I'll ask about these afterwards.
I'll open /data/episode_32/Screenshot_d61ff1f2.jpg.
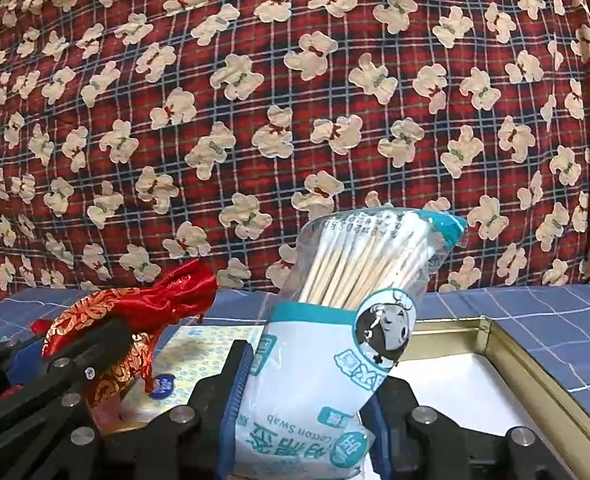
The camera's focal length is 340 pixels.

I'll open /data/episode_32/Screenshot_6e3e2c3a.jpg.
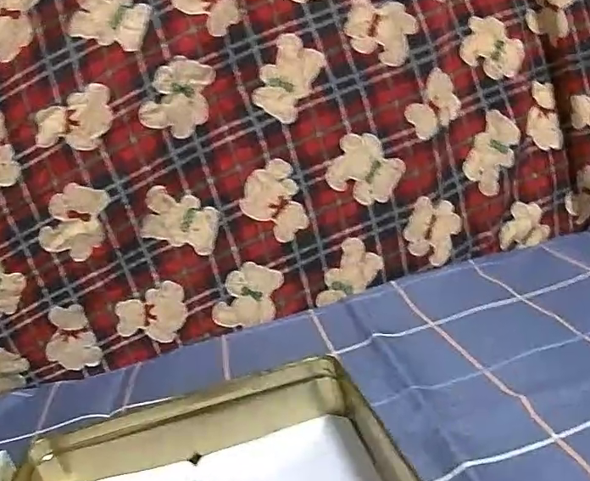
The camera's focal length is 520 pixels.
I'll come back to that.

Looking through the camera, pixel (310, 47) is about 477 millimetres away.
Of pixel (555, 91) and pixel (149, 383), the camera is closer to pixel (149, 383).
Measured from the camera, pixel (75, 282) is 468 millimetres away.
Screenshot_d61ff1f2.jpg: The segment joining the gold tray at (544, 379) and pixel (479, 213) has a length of 348 millimetres.
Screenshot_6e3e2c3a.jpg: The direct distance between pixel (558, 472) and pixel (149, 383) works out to 336 millimetres.
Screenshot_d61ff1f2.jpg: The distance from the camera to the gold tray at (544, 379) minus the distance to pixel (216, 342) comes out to -77 millimetres.
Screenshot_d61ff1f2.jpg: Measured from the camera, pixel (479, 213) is 484 millimetres away.
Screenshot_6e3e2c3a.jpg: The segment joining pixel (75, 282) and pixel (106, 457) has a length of 233 millimetres.
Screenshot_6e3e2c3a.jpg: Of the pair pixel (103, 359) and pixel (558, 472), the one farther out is pixel (103, 359).
